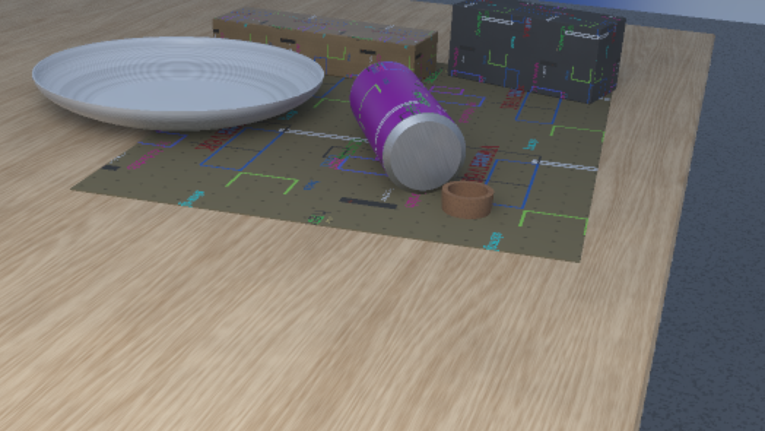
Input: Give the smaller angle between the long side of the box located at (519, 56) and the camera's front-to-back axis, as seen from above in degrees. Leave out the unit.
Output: 59
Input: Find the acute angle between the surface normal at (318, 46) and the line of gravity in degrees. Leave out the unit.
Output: 90
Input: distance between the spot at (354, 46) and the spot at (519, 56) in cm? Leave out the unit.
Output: 14
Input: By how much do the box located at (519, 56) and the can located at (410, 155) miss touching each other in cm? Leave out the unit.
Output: 16
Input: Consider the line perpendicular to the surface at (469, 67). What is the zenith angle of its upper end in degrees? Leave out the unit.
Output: 90
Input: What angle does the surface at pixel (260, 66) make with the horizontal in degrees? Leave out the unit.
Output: 31
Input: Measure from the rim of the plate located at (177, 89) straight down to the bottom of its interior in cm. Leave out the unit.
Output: 3
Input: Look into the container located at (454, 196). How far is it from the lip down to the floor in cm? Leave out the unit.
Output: 1
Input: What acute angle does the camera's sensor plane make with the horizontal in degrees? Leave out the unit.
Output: 68
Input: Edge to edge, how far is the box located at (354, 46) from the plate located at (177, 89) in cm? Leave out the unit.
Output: 3
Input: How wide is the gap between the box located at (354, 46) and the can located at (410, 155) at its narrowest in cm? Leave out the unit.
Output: 12
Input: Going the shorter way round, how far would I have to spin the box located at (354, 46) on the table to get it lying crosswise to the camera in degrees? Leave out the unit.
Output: 21
